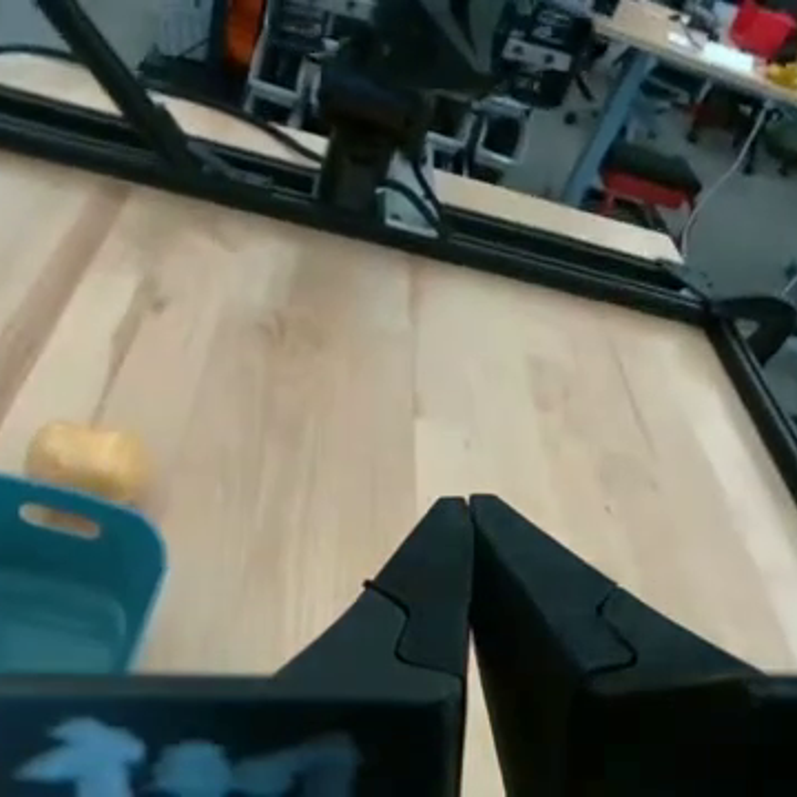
the shallow teal plastic tupperware at (9,596) approach depth from the fingertips ... 159 mm.
L/R of the shallow teal plastic tupperware at (9,596) w.r.t. gripper ... Left.
